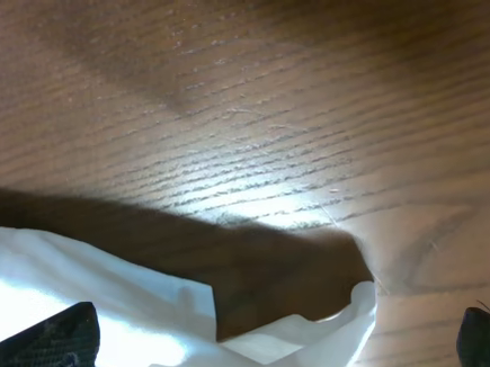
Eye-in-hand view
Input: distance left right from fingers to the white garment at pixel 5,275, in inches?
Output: 4.2 left
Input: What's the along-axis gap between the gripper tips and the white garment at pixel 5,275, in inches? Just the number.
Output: 1.7
